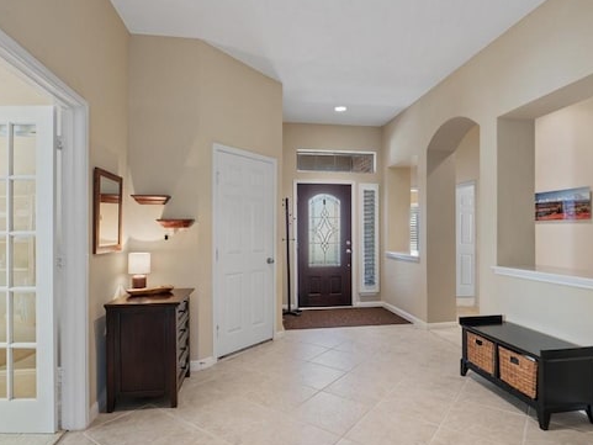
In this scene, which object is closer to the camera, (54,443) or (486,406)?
(54,443)

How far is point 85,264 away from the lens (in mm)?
2436

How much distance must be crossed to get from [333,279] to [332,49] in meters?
3.72

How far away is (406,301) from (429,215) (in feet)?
4.60

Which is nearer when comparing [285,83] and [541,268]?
[541,268]

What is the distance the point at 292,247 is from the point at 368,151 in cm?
208

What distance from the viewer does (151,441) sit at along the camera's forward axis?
2.24 metres

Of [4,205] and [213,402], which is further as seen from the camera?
[213,402]

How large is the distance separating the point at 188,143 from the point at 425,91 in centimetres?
313

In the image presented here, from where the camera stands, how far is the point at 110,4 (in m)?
2.91

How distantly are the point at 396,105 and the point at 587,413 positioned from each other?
13.8 ft

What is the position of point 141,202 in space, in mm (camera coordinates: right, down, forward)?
(-1340, -168, 3270)

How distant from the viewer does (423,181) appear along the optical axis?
4894 millimetres

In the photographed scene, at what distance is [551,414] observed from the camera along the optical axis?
97.0 inches

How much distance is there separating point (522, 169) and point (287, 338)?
120 inches

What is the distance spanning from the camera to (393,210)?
6188mm

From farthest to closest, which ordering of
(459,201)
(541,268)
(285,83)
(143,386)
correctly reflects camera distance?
1. (459,201)
2. (285,83)
3. (541,268)
4. (143,386)

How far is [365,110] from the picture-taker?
5.61 metres

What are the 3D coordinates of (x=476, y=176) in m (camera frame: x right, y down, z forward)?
(3.01, -0.76, 6.23)

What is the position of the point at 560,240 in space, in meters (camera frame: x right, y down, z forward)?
(3.20, 0.23, 4.49)

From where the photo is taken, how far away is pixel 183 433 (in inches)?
91.8

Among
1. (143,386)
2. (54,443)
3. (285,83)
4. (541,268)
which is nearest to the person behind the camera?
(54,443)

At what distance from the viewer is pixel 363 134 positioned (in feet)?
21.1
